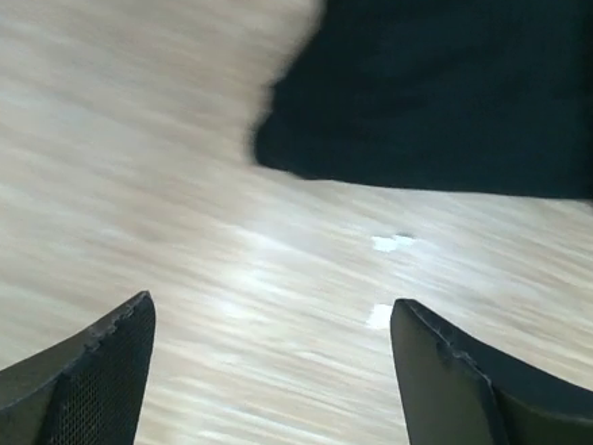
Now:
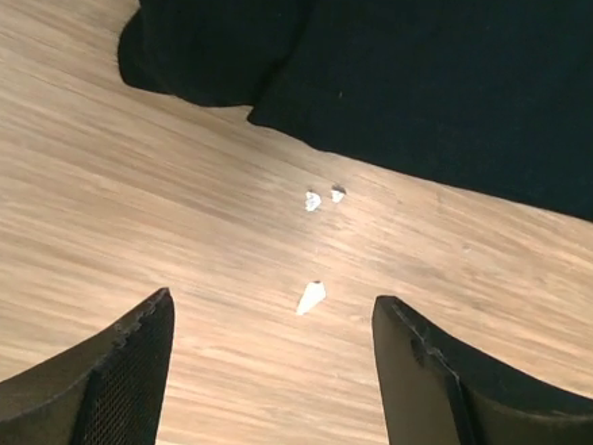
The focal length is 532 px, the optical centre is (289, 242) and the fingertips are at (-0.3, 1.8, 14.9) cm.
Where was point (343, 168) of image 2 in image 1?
[408, 219]
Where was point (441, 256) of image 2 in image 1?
[491, 288]
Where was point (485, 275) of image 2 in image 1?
[531, 304]
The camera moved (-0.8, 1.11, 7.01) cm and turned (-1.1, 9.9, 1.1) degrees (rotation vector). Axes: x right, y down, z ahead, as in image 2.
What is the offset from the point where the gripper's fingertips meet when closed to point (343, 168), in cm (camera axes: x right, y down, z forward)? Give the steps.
Same point in image 1: (408, 219)
Lens distortion: small
Without the rotation = (408, 219) rotated by (1.1, -9.9, -1.1) degrees = (314, 208)
Shift in y = 208 - 168 = 40 px
Pixels from centre = 208 - 242 = -34 px
Depth = (focal length * move down - pixels from centre * move ahead) / shift = (532 * 1.11 - (-34) * 7.01) / 40 = (590.52 - (-238.34)) / 40 = 828.86 / 40 = 20.7 cm
Right of the camera = (x - centre x) * depth / focal length = (343 - 289) * 20.7 / 532 = 2.1 cm
Down from the camera = (y - centre y) * depth / focal length = (168 - 242) * 20.7 / 532 = -2.9 cm
Offset = (right, down, depth) - fingertips = (2.1, -2.9, 20.7) - (-0.3, 1.8, 14.9) = (2.4, -4.7, 5.8) cm
Between the fingers? no
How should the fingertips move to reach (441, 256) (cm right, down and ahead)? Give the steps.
Same point in image 1: (491, 288)
Lens distortion: small
Without the rotation = (491, 288) rotated by (1.1, -9.9, -1.1) degrees = (392, 273)
Shift in x = 392 - 441 = -49 px
Pixels from centre = 392 - 289 = 103 px
Depth = (focal length * move right - pixels from centre * move ahead) / shift = (532 * (-0.8) - 103 * 7.01) / (-49) = (-425.6 - 722.03) / (-49) = -1147.63 / (-49) = 23.4 cm
Right of the camera = (x - centre x) * depth / focal length = (441 - 289) * 23.4 / 532 = 6.7 cm
Down from the camera = (y - centre y) * depth / focal length = (256 - 242) * 23.4 / 532 = 0.6 cm
Offset = (right, down, depth) - fingertips = (6.7, 0.6, 23.4) - (-0.3, 1.8, 14.9) = (7.0, -1.2, 8.5) cm
Between the fingers? no
